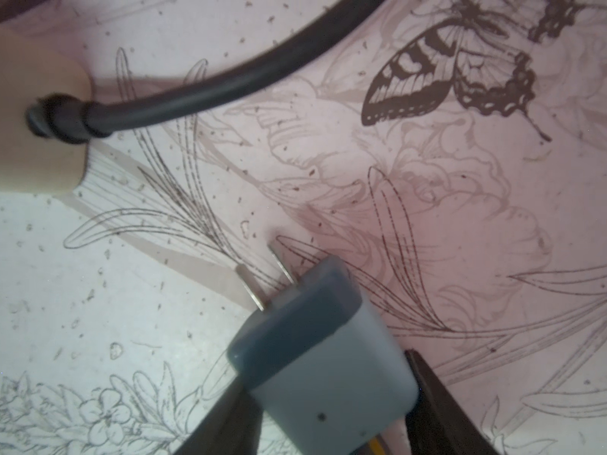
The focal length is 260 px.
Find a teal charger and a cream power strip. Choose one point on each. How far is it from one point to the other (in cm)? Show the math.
Teal charger: pixel (318, 362), depth ≈ 7.1 cm
Cream power strip: pixel (30, 155), depth ≈ 7.9 cm
Difference in the image plane ≈ 10.5 cm
Depth difference = 7.9 − 7.1 = 0.8 cm
Distance = √(difference in the image plane² + depth difference²) = √(10.5² + 0.8²) = 10.5 cm
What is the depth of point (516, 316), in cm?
9.7
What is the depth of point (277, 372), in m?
0.071
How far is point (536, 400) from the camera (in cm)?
9.9
